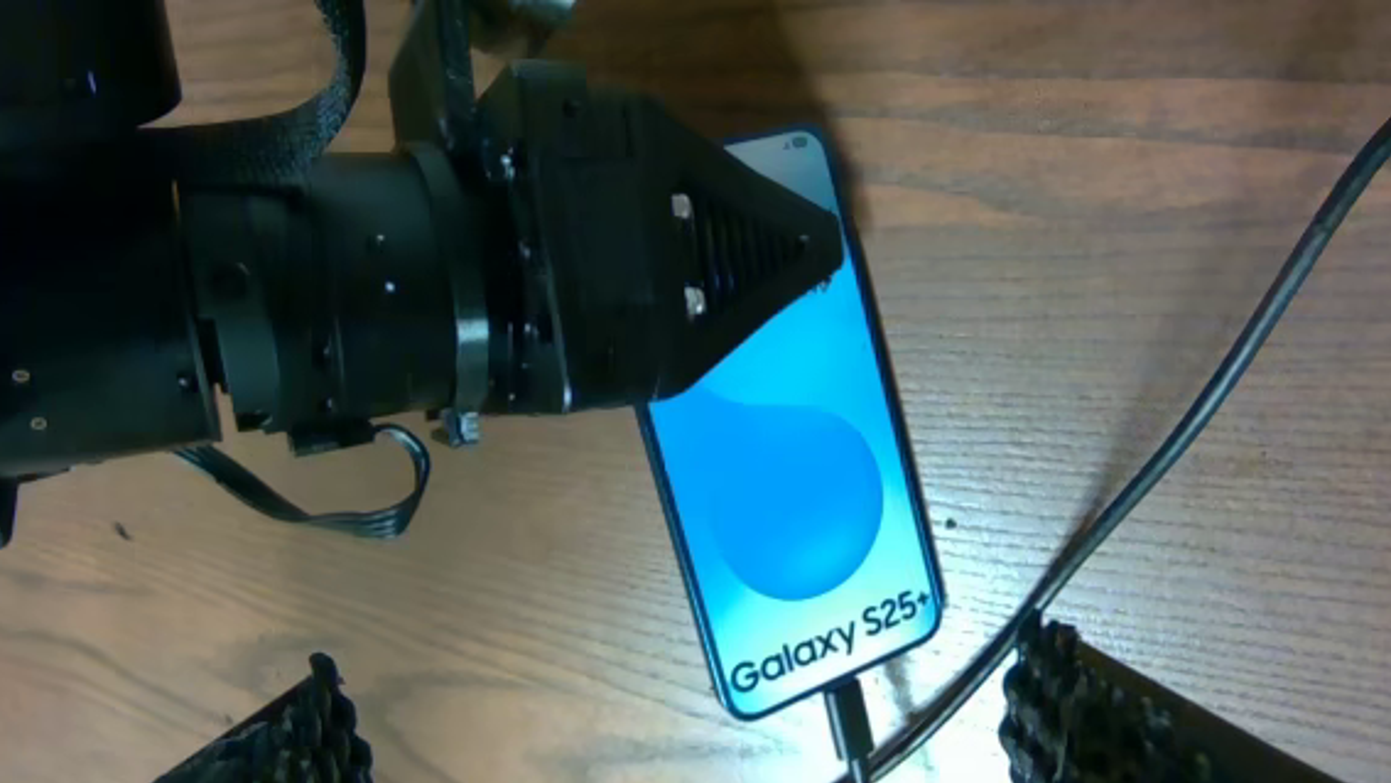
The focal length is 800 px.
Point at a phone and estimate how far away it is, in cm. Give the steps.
Pixel: (781, 462)
Edges: (647, 454), (895, 393)
Size in pixels = sqrt((895 - 647)^2 + (454 - 393)^2) = 255 px
Real size: about 7.4 cm
Distance from the camera = focal length * real size / size in pixels = 800 * 7.4 / 255 = 23.2 cm
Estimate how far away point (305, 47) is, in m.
0.304
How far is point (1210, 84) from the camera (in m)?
0.189
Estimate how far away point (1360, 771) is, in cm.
20.9
